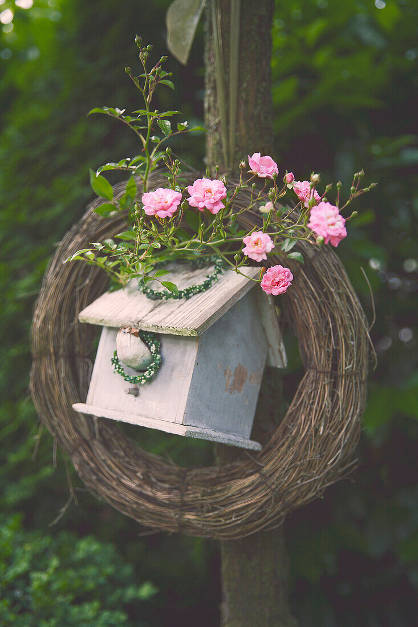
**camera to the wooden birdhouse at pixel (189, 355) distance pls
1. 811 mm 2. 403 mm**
1. 811 mm

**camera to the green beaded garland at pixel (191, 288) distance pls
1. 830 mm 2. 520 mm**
1. 830 mm

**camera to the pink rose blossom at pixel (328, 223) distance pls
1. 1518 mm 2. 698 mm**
2. 698 mm

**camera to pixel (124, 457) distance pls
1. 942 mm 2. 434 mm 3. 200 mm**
1. 942 mm

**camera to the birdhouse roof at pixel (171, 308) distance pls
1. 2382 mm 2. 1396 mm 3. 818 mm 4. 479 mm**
3. 818 mm

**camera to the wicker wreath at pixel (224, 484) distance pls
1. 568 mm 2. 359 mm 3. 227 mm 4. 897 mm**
4. 897 mm

